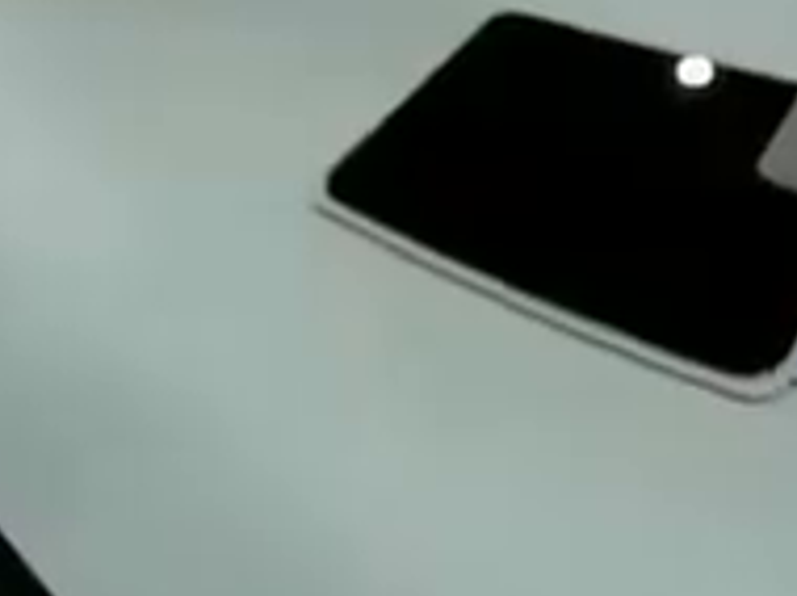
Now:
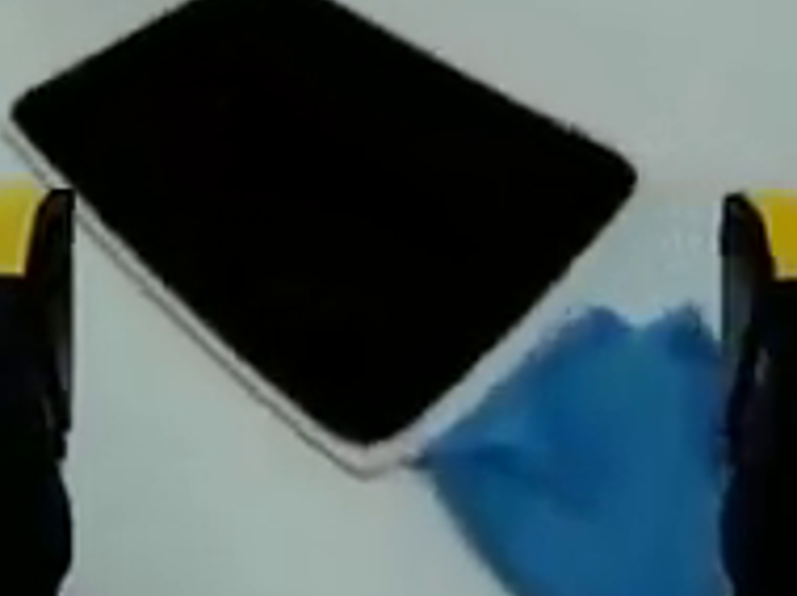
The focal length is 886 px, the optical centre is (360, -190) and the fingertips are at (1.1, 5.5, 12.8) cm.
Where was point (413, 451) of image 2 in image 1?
out of view
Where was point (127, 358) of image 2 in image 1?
[509, 361]
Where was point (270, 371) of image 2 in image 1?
[655, 339]
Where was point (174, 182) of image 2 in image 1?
[497, 210]
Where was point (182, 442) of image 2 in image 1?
[596, 420]
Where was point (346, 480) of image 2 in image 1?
[746, 408]
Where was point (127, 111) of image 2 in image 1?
[432, 160]
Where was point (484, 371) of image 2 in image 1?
out of view
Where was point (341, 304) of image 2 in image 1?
[688, 272]
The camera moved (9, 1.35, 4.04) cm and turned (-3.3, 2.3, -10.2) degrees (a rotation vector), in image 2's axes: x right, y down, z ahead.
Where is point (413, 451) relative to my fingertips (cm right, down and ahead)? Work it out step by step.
In image 1: out of view, so can't triangulate
Depth ≈ 21.4 cm
Right of the camera ≈ 1.6 cm
Down from the camera ≈ 19.2 cm
From the fingertips = (right, down, depth) - fingertips = (1.6, 19.2, 21.4) - (1.1, 5.5, 12.8) = (0.5, 13.7, 8.6) cm
Between the fingers? no
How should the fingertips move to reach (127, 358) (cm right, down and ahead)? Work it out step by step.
In image 1: (509, 361)
Lens distortion: too large to triangulate
Depth ≈ 25.0 cm
Right of the camera ≈ -7.9 cm
Down from the camera ≈ 18.5 cm
From the fingertips = (right, down, depth) - fingertips = (-7.9, 18.5, 25.0) - (1.1, 5.5, 12.8) = (-9.0, 13.0, 12.2) cm
Between the fingers? no
